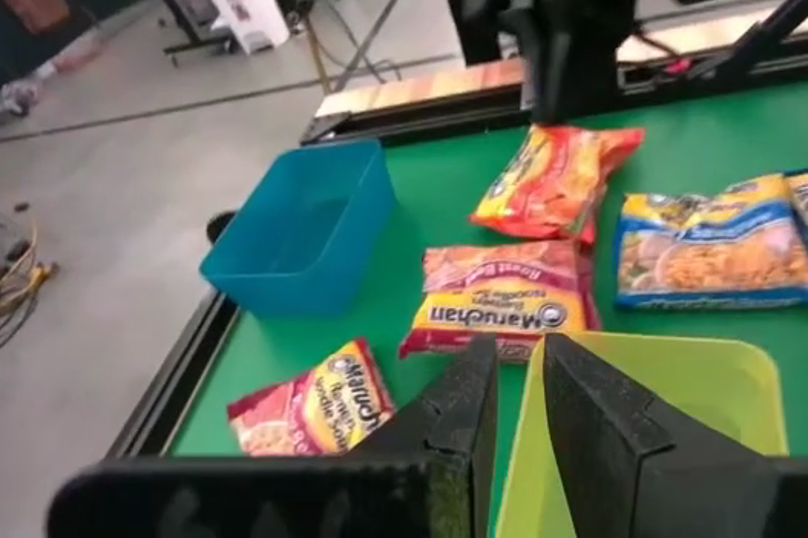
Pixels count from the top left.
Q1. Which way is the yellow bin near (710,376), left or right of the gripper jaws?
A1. right

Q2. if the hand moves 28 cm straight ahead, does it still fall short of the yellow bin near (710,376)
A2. no

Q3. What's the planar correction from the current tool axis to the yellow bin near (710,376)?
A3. right: 12.5 cm and down: 10.1 cm

